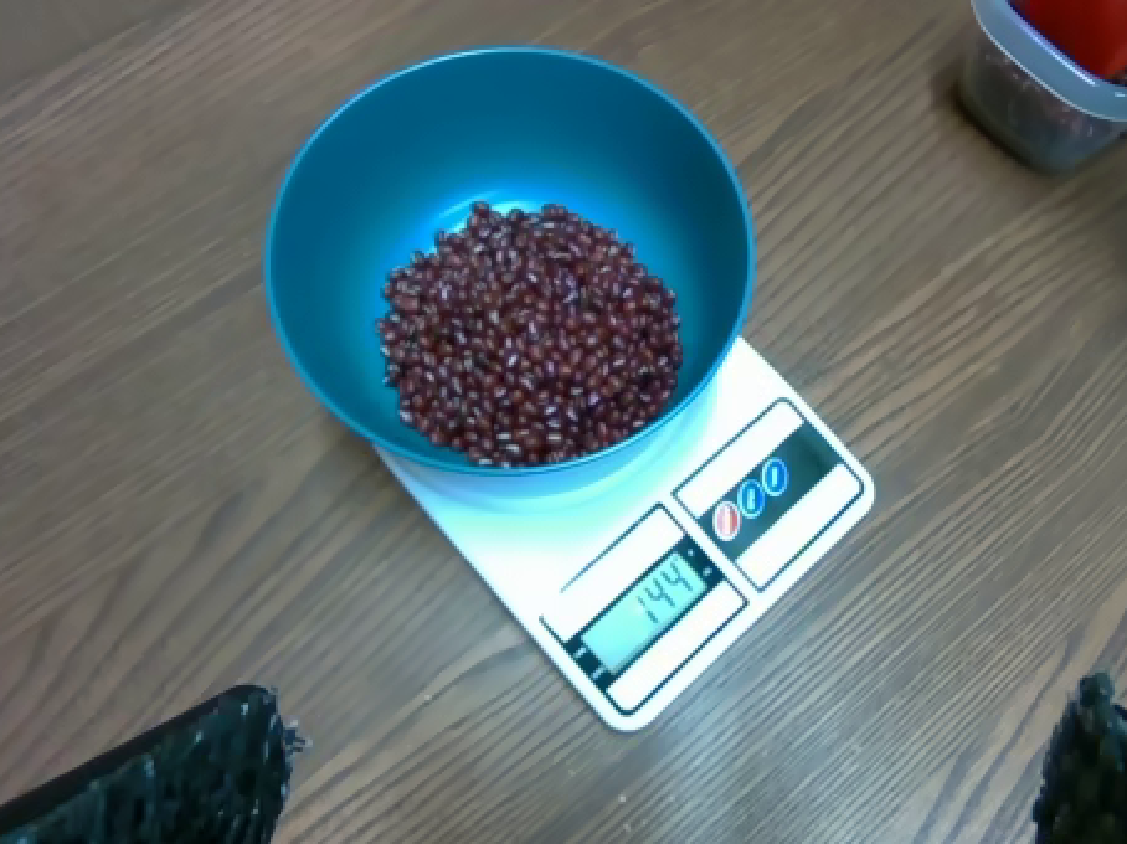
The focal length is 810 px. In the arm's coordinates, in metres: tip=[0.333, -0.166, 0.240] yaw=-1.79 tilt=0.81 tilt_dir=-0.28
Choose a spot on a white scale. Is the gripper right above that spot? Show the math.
White scale: at (808, 500)
Spot straight below the gripper: (634, 739)
Gap right in the picture ≈ 0.070 m
Gap up in the picture ≈ 0.098 m
Picture right, in the arm's axes = (cos(yaw), sin(yaw)) = (cos(-1.79), sin(-1.79)) = (-0.217, -0.976)
Picture up, in the arm's axes = (-sin(yaw), cos(yaw)) = (0.976, -0.217)
Move = gap right × picture right + gap up × picture up = 0.070 × (-0.217, -0.976) + 0.098 × (0.976, -0.217) = (0.080, -0.090) m
New position = tip + move = (0.333, -0.166) + (0.080, -0.090) = (0.413, -0.256) m
Distance to move = √(0.080² + (-0.090)²) = 0.120 m
Lined up (within 0.02 m)? 0.120 ≥ 0.02, so no
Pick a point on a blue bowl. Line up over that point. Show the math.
Blue bowl: at (358, 175)
Spot straight below the gripper: (634, 739)
Gap right in the picture ≈ -0.113 m
Gap up in the picture ≈ 0.200 m
Picture right, in the arm's axes = (cos(yaw), sin(yaw)) = (cos(-1.79), sin(-1.79)) = (-0.217, -0.976)
Picture up, in the arm's axes = (-sin(yaw), cos(yaw)) = (0.976, -0.217)
Move = gap right × picture right + gap up × picture up = -0.113 × (-0.217, -0.976) + 0.200 × (0.976, -0.217) = (0.220, 0.067) m
New position = tip + move = (0.333, -0.166) + (0.220, 0.067) = (0.553, -0.099) m
Distance to move = √(0.220² + 0.067²) = 0.230 m
Lined up before the move (within 0.02 m)? 0.230 ≥ 0.02, so no
